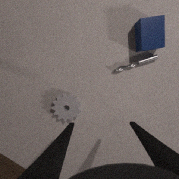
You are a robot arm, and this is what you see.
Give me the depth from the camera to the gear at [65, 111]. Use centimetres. 21.1 cm
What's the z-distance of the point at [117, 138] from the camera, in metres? 0.234 m
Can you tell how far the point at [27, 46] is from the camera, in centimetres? 20.0 cm
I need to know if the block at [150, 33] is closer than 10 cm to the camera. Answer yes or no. No
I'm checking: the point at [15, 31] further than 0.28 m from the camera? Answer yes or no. No
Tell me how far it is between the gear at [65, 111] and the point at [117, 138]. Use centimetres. 12.1 cm
